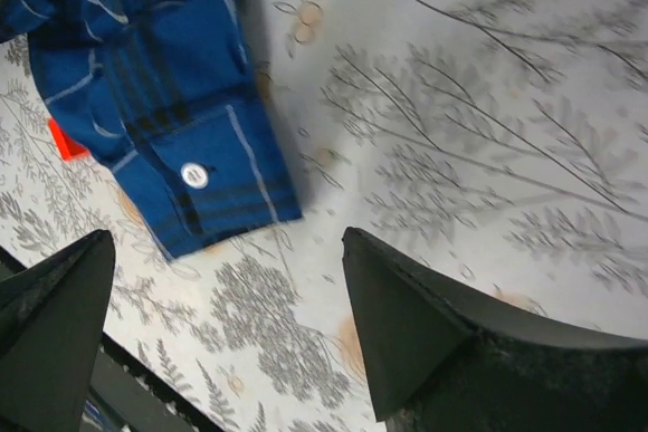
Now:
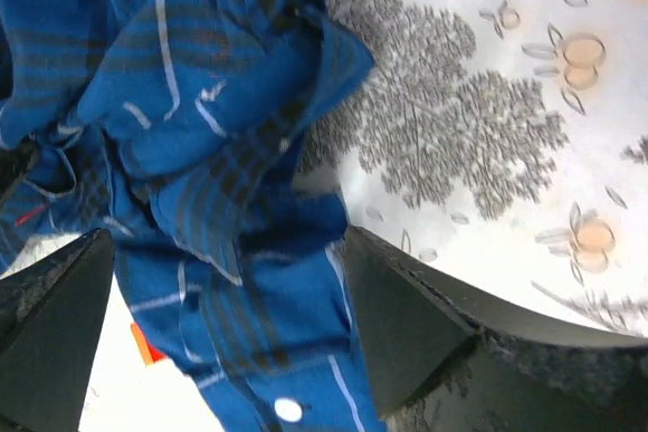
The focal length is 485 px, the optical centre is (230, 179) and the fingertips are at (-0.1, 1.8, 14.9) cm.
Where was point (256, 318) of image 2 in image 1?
[155, 72]
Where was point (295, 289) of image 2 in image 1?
[192, 38]
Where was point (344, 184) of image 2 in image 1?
out of view
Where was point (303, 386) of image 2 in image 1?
[205, 143]
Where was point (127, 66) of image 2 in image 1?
out of view
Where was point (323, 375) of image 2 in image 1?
[222, 126]
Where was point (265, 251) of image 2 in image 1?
[163, 2]
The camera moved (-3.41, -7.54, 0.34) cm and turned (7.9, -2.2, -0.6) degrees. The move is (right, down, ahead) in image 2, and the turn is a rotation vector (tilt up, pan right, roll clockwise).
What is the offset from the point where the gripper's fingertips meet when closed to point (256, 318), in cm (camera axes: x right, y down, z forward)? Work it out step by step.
In image 1: (155, 72)
Lens distortion: small
Corrected for the turn = (155, 72) rotated by (-7.9, 2.2, 0.6) degrees = (176, 140)
Parallax in y = 140 - 318 = -178 px
Pixels from centre = 140 - 179 = -39 px
Depth = (focal length * move down - pixels from centre * move ahead) / parallax = (485 * (-7.54) - (-39) * 0.34) / (-178) = (-3656.9 - (-13.26)) / (-178) = -3643.64 / (-178) = 20.5 cm
Right of the camera = (x - centre x) * depth / focal length = (256 - 230) * 20.5 / 485 = 1.1 cm
Down from the camera = (y - centre y) * depth / focal length = (318 - 179) * 20.5 / 485 = 5.9 cm
From the fingertips = (right, down, depth) - fingertips = (1.1, 5.9, 20.5) - (-0.1, 1.8, 14.9) = (1.2, 4.1, 5.6) cm
Would closing now pinch that exact spot? no
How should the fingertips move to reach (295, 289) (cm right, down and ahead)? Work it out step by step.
In image 1: (192, 38)
Lens distortion: small
Corrected for the turn = (192, 38) rotated by (-7.9, 2.2, 0.6) degrees = (213, 108)
Parallax in y = 108 - 289 = -181 px
Pixels from centre = 108 - 179 = -71 px
Depth = (focal length * move down - pixels from centre * move ahead) / parallax = (485 * (-7.54) - (-71) * 0.34) / (-181) = (-3656.9 - (-24.14)) / (-181) = -3632.76 / (-181) = 20.1 cm
Right of the camera = (x - centre x) * depth / focal length = (295 - 230) * 20.1 / 485 = 2.7 cm
Down from the camera = (y - centre y) * depth / focal length = (289 - 179) * 20.1 / 485 = 4.6 cm
From the fingertips = (right, down, depth) - fingertips = (2.7, 4.6, 20.1) - (-0.1, 1.8, 14.9) = (2.8, 2.8, 5.2) cm
Would closing now pinch that exact spot? no
